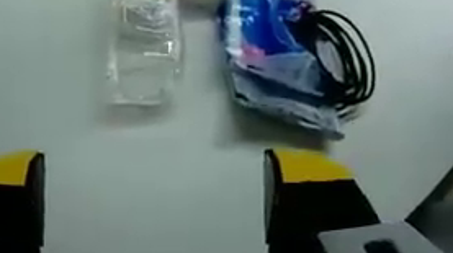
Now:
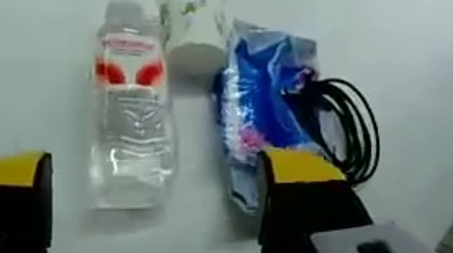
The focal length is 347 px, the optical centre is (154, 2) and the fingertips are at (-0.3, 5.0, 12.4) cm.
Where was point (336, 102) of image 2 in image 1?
[331, 33]
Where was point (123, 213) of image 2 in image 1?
[135, 108]
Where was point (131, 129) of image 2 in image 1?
[143, 37]
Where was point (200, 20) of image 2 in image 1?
out of view
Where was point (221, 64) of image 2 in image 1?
out of view
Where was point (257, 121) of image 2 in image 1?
[258, 39]
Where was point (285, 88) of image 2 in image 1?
[283, 16]
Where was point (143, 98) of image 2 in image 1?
[154, 3]
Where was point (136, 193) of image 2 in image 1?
[147, 92]
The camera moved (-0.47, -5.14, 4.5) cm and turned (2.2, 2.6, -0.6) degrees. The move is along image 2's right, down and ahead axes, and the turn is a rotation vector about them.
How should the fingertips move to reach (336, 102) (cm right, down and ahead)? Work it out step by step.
In image 1: (331, 33)
Lens distortion: too large to triangulate
Depth: about 30.9 cm
Right of the camera: about 18.6 cm
Down from the camera: about 10.2 cm
From the fingertips = (right, down, depth) - fingertips = (18.6, 10.2, 30.9) - (-0.3, 5.0, 12.4) = (18.9, 5.2, 18.5) cm
If I closed now, would that point be between the fingertips? no
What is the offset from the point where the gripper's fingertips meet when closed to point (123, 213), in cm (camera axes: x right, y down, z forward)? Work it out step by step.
In image 1: (135, 108)
Lens distortion: too large to triangulate
Depth: about 19.7 cm
Right of the camera: about -2.0 cm
Down from the camera: about 13.9 cm
From the fingertips = (right, down, depth) - fingertips = (-2.0, 13.9, 19.7) - (-0.3, 5.0, 12.4) = (-1.7, 8.9, 7.3) cm
If I closed now, would that point be between the fingertips? no
